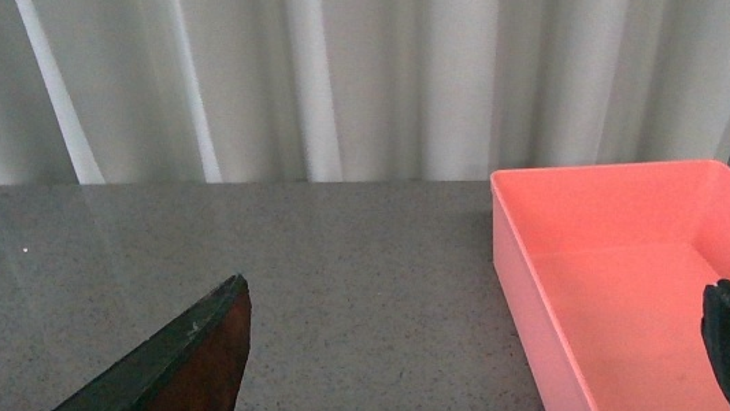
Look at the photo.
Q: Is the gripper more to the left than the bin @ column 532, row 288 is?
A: yes
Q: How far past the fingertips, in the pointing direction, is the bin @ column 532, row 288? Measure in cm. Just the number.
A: 23.5
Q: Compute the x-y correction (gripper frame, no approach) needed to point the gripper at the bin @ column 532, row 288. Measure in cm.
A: right by 7.4; down by 21.1
